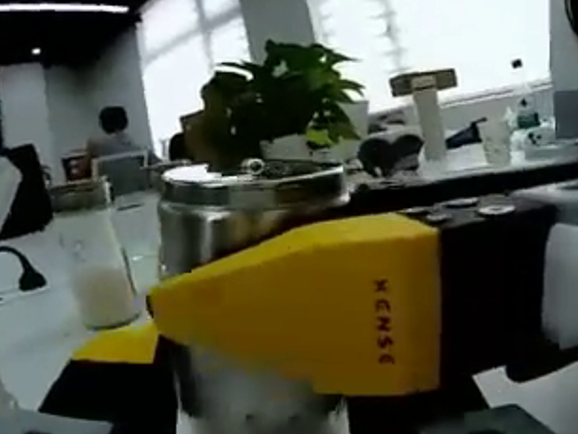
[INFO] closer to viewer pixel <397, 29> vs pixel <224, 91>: Pixel <224, 91>.
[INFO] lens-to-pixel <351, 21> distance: 2.41 m.
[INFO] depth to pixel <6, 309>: 0.34 m.
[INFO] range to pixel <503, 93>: 1.93 m.
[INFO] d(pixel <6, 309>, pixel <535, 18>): 2.44 m.
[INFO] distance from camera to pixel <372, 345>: 0.05 m.
